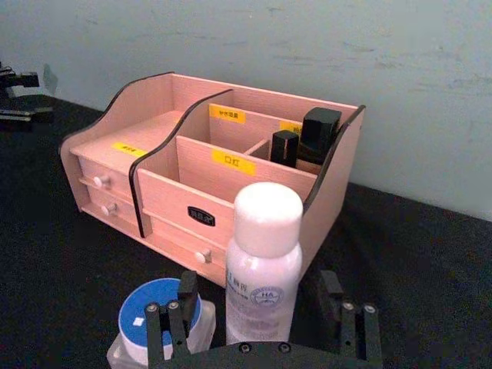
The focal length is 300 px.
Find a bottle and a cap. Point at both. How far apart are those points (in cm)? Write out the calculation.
Bottle: at (264, 257), depth ≈ 15.4 cm
Cap: at (267, 207), depth ≈ 14.8 cm
Gap across the image ≈ 2.6 cm
Depth gap = 15.4 − 14.8 = 0.6 cm
Distance = √(gap across the image² + depth gap²) = √(2.6² + 0.6²) = 2.7 cm
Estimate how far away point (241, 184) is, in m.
0.300
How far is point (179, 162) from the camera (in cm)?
33.6
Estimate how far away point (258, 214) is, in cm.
14.5
